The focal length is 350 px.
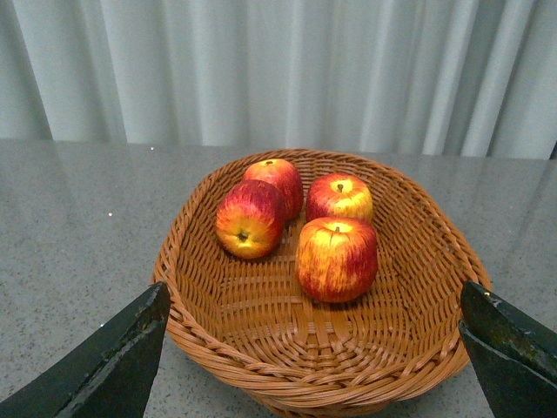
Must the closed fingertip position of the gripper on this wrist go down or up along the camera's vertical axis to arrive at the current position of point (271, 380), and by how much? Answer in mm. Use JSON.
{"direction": "down", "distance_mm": 58}

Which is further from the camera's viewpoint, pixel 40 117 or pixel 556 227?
pixel 40 117

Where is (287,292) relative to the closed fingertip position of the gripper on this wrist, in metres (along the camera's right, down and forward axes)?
(-0.001, 0.047, 0.203)

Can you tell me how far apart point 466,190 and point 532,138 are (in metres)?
0.239

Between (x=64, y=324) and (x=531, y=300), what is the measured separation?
41.0cm

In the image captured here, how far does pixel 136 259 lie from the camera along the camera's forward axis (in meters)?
0.360

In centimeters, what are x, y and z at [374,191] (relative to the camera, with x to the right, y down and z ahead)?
(11.3, -2.7, 40.9)

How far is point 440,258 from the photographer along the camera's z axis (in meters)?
0.280

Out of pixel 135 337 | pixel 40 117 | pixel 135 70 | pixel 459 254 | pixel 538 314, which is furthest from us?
pixel 40 117

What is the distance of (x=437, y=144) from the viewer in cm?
64.8

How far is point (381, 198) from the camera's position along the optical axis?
1.308ft

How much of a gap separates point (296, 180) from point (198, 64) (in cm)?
35.1

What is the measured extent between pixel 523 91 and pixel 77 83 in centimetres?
80.2

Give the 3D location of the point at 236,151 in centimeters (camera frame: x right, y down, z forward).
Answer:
(-7.8, -11.5, 64.6)

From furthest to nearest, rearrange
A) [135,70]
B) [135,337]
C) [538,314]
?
[135,70] → [538,314] → [135,337]

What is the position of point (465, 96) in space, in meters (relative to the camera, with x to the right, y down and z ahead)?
(0.337, -0.212, 0.621)

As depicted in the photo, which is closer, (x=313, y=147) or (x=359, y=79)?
(x=359, y=79)

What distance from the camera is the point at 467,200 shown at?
48.8 centimetres

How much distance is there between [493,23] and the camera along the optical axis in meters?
0.559

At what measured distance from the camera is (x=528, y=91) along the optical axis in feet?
1.961

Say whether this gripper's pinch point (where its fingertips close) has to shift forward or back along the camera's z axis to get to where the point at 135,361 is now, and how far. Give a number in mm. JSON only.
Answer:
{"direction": "back", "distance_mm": 23}

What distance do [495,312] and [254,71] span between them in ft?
2.045

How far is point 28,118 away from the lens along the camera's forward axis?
2.217 ft

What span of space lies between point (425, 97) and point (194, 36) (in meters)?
0.418

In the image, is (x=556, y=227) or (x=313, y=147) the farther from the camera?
(x=313, y=147)

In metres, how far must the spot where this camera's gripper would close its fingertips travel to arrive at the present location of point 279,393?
0.087

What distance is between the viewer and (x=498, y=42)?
558 millimetres
